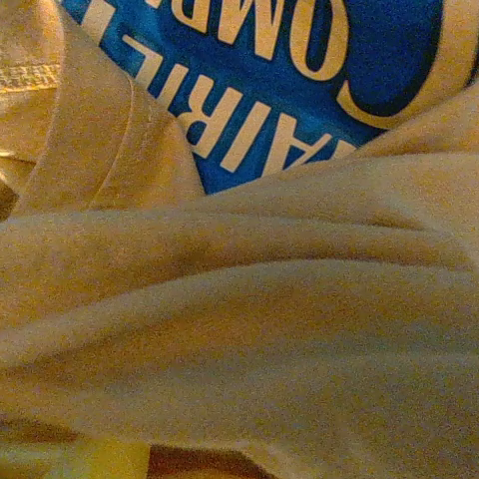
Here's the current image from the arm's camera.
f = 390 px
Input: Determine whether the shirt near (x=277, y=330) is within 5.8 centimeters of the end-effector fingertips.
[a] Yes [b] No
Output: [a]
